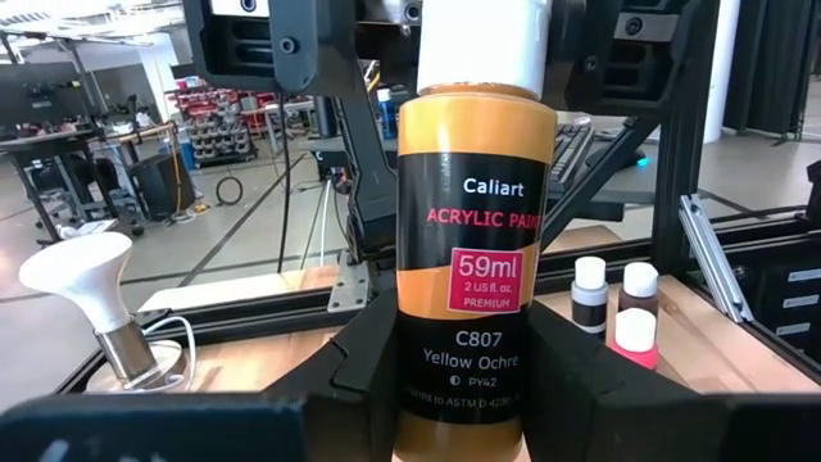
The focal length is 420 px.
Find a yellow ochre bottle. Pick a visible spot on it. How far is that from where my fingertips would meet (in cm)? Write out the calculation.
Where the fingertips would meet: at (452, 307), depth ≈ 11.0 cm
Yellow ochre bottle: at (475, 258), depth ≈ 8.0 cm
Forward = object depth − fingertip depth = 8.0 − 11.0 = -3.0 cm
Right of the fingertips ≈ 0.2 cm
Down from the fingertips ≈ -1.4 cm
Total distance = √(forward² + right² + down²) = √((-3.0)² + 0.2² + (-1.4)²) = 3.3 cm
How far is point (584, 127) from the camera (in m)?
0.994
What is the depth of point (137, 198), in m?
3.807
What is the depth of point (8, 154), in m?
3.160
